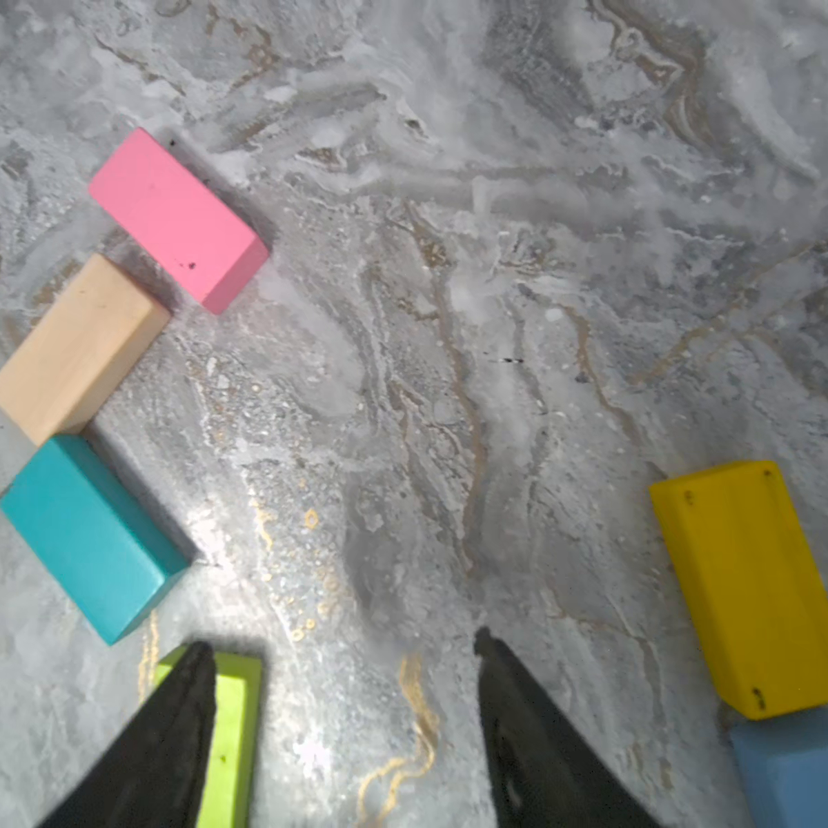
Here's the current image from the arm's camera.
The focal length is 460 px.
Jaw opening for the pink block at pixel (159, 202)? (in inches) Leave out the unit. 1.1
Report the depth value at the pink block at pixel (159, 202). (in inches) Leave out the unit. 6.0
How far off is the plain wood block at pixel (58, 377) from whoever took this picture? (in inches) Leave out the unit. 6.1
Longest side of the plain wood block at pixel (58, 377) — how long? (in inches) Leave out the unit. 2.3
